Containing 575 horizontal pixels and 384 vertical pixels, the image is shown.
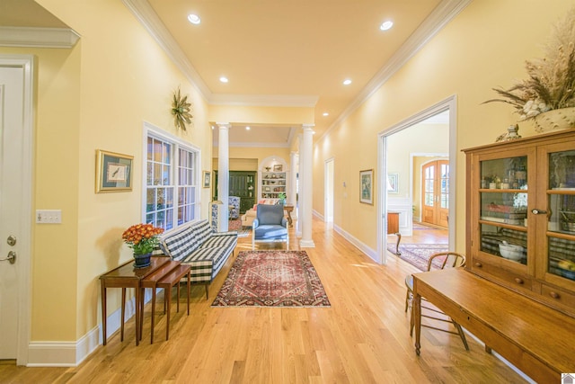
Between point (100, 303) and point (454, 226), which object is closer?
point (100, 303)

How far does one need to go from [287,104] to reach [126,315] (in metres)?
4.46

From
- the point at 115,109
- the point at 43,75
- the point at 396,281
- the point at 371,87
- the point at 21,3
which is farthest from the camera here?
the point at 371,87

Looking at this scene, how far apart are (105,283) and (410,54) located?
4.41 meters

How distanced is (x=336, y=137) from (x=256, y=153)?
13.9ft

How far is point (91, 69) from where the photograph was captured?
1.80 meters

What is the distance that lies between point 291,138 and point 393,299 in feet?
22.5

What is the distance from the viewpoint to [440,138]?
21.0 ft

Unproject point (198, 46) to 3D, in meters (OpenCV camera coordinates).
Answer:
(-1.27, -2.08, 3.10)

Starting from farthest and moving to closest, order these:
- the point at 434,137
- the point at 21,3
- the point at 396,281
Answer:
the point at 434,137 → the point at 396,281 → the point at 21,3

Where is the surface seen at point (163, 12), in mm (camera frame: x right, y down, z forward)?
(-1420, -2050, 2480)

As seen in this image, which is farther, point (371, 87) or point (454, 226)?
point (371, 87)

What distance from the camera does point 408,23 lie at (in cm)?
263

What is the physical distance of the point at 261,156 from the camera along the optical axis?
9.76 metres

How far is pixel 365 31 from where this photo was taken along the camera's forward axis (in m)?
2.74

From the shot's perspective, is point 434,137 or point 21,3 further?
point 434,137

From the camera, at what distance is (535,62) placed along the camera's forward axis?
4.65ft

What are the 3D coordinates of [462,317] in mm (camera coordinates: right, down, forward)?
(1061, 758, 1320)

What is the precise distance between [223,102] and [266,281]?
385 centimetres

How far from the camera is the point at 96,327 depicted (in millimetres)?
1895

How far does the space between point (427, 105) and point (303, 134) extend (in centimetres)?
281

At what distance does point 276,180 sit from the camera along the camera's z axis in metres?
9.84

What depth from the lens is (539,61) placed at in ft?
4.52
